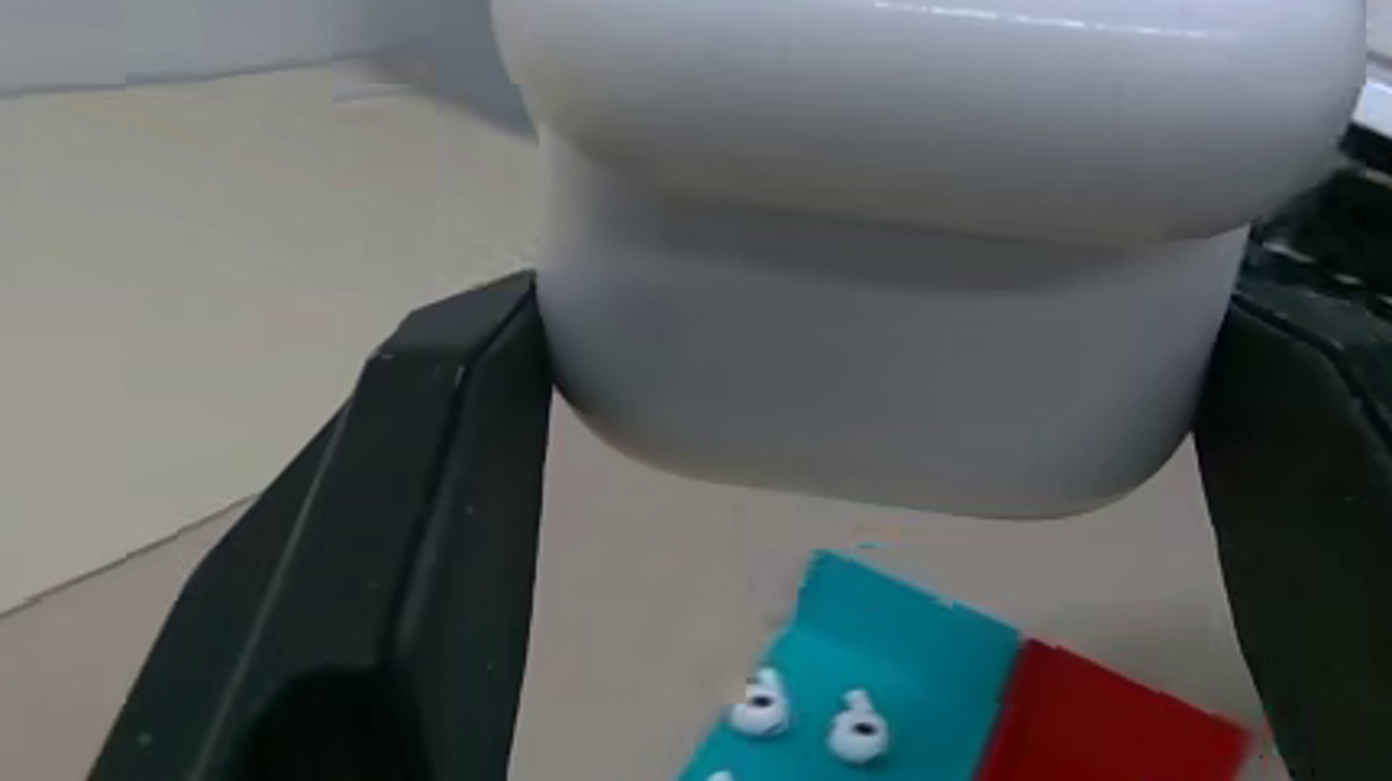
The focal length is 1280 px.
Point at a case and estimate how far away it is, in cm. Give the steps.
Position in the image: (925, 208)
Edge pixels: (544, 144), (1261, 218)
Size in the image = sqrt((1261 - 544)**2 + (218 - 144)**2) = 721 px
True size ~ 4.6 cm
Distance from the camera = focal length * true size / size in the image = 1280 * 4.6 / 721 = 8.2 cm
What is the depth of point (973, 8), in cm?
7.3
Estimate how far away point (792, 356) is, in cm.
8.9
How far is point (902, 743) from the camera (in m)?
0.368
